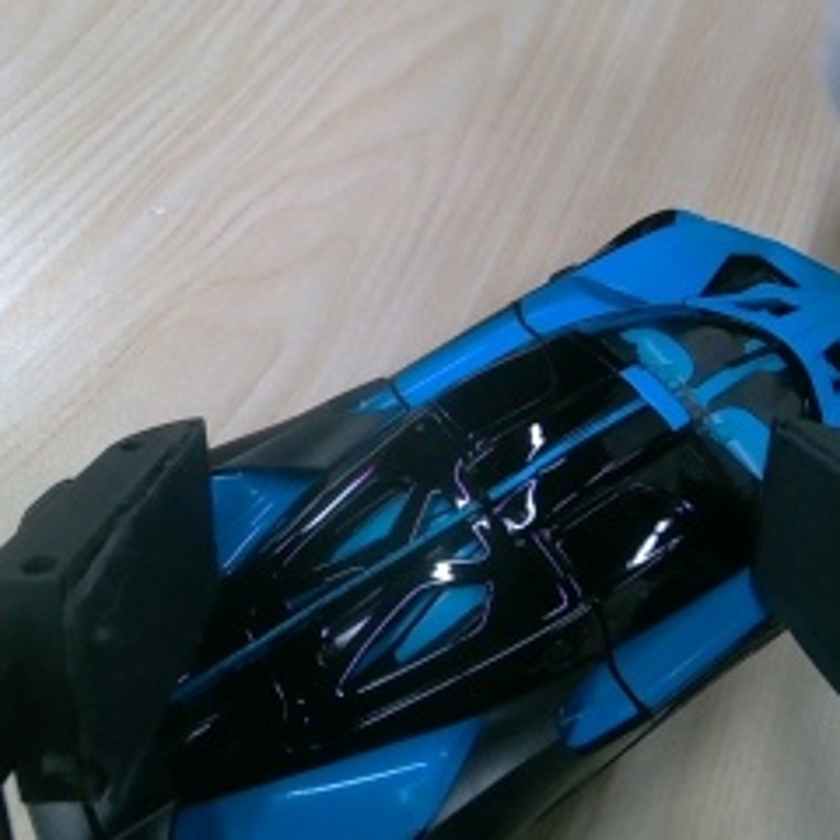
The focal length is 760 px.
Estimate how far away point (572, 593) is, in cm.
8.4
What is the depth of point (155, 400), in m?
0.150
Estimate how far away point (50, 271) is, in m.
0.169
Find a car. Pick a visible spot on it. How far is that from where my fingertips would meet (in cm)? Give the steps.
Where the fingertips would meet: at (478, 470), depth ≈ 11.4 cm
Car: at (481, 526), depth ≈ 8.6 cm
Forward = object depth - fingertip depth = 8.6 - 11.4 = -2.8 cm
Right of the fingertips ≈ -0.2 cm
Down from the fingertips ≈ 0.5 cm
Total distance = √(forward² + right² + down²) = √((-2.8)² + (-0.2)² + 0.5²) = 2.9 cm
